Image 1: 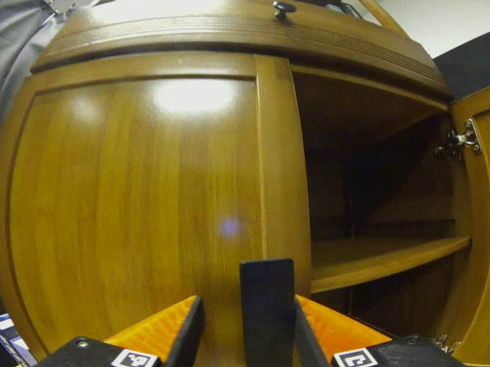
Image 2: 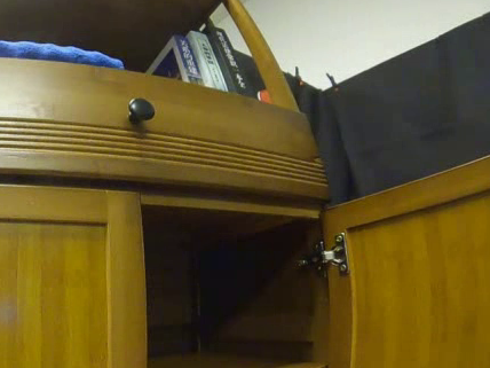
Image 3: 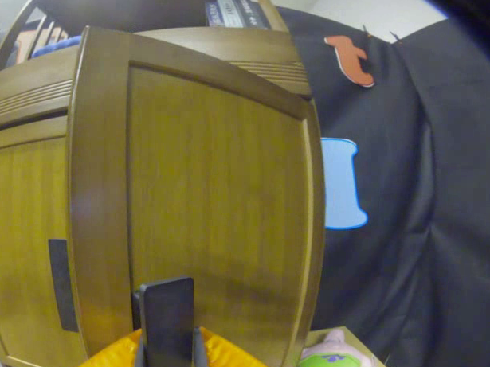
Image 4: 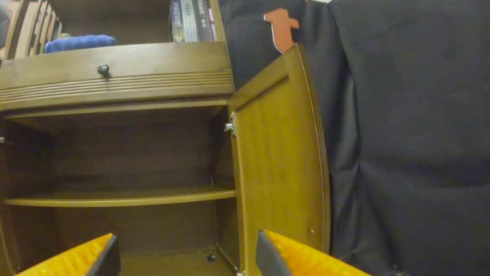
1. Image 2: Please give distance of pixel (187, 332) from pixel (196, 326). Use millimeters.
19
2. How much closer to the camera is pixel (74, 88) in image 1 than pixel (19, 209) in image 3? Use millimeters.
92
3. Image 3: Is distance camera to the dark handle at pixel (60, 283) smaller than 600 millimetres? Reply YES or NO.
YES.
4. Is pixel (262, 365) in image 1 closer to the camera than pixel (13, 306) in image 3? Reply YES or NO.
YES.
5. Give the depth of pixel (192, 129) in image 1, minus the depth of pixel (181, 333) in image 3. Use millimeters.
43
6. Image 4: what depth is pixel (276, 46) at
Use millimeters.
1076
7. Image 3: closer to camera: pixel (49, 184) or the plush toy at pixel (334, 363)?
pixel (49, 184)
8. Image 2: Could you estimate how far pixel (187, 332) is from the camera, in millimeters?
541
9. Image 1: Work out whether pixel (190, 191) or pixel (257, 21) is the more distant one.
pixel (257, 21)
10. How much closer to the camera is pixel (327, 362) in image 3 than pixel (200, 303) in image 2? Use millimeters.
174
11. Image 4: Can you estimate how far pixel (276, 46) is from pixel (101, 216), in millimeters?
1037
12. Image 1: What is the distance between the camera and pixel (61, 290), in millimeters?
129
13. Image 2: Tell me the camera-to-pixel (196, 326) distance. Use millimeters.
550
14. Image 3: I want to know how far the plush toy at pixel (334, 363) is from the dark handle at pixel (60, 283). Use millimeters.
522
